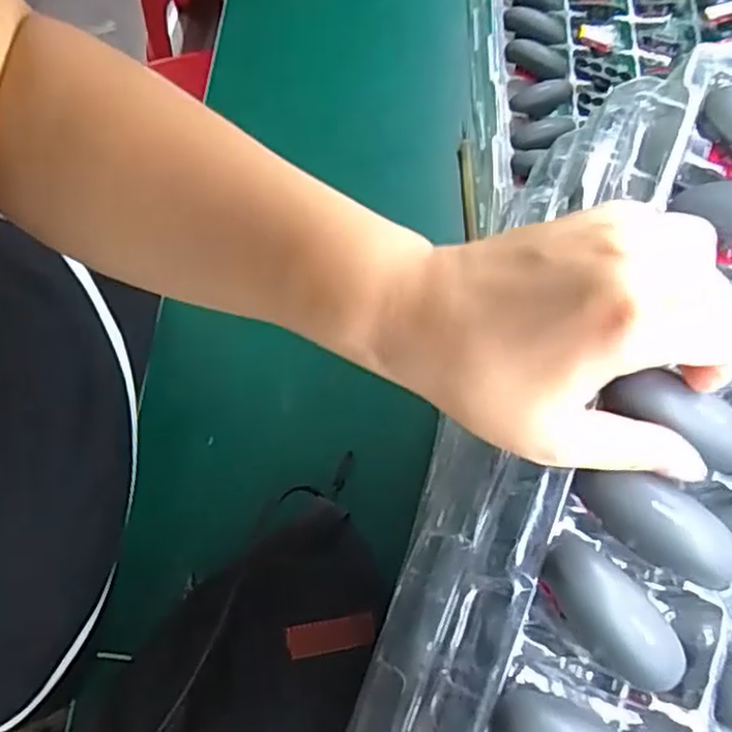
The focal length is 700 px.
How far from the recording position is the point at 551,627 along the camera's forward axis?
0.282 m

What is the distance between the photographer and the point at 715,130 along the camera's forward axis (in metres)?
0.305

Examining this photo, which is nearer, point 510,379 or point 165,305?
point 510,379

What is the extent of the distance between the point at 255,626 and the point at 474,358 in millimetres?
385

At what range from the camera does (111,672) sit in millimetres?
560

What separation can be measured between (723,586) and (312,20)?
2.632ft

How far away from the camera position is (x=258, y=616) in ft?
1.763

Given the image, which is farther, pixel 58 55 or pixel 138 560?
pixel 138 560

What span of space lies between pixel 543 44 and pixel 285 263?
1.910ft

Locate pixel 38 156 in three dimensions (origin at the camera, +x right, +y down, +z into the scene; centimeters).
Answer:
(-13.0, -8.3, 27.8)

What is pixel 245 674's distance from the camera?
531 mm

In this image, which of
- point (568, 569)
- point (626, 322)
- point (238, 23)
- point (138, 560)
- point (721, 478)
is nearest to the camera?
point (626, 322)

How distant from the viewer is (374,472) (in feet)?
1.992

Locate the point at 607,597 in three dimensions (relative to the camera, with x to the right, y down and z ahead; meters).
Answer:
(0.082, 0.079, 0.241)

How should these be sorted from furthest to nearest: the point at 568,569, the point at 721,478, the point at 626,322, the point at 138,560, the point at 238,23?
the point at 238,23 > the point at 138,560 > the point at 721,478 > the point at 568,569 > the point at 626,322

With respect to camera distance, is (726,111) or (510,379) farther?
(726,111)

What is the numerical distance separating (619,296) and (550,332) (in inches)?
0.92

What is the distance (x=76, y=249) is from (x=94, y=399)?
0.147 m

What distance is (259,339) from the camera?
2.029 ft

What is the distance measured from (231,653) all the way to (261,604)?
0.042 meters

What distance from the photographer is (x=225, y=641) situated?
53.2 centimetres

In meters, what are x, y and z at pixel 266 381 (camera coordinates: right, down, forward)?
(-0.088, 0.014, 0.624)

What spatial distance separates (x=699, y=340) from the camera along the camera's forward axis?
0.227 metres
